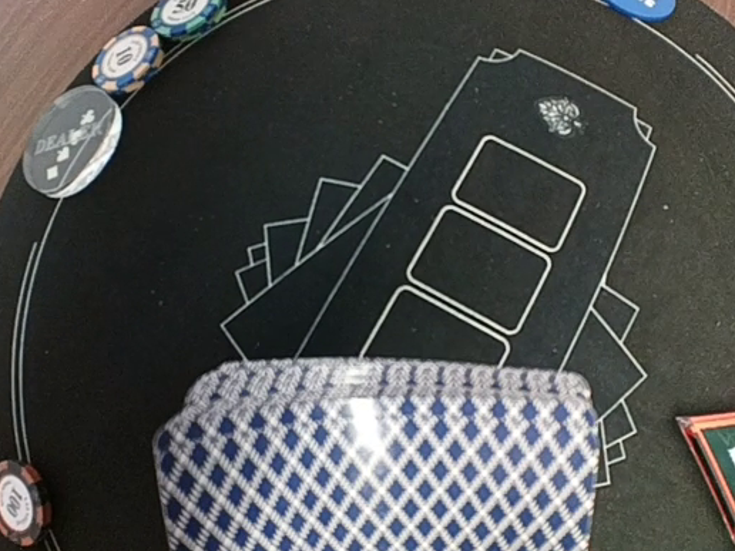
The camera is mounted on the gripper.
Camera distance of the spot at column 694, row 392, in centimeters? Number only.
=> 15.1
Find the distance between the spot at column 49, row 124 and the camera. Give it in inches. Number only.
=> 8.2
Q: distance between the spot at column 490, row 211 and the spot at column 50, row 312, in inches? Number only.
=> 7.8
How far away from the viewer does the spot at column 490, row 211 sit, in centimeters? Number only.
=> 17.7
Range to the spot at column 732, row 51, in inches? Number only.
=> 7.2
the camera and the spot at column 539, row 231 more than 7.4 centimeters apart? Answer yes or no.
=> yes
